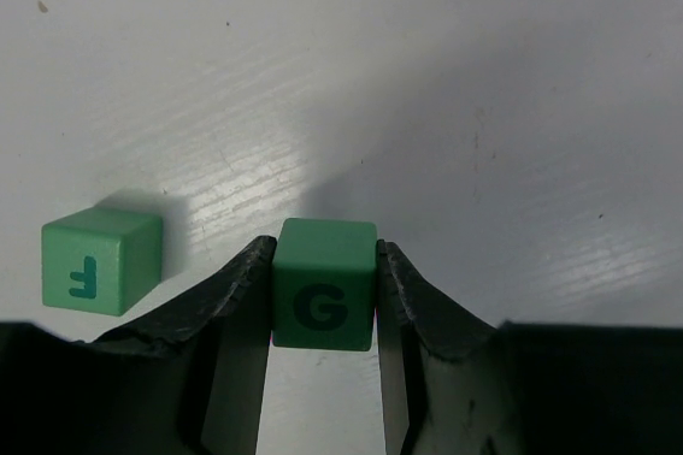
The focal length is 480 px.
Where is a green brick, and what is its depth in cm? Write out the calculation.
Position in the image: (101, 253)
Edges: (43, 258), (161, 263)
Size in the image = √((161 - 43)² + (263 - 258)²) = 118 px
Physical size ≈ 4.0 cm
Distance = focal length × physical size / size in the image = 480 × 4.0 / 118 = 16.3 cm
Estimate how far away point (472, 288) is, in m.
0.18
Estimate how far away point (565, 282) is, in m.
0.18
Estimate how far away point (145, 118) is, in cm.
17.7
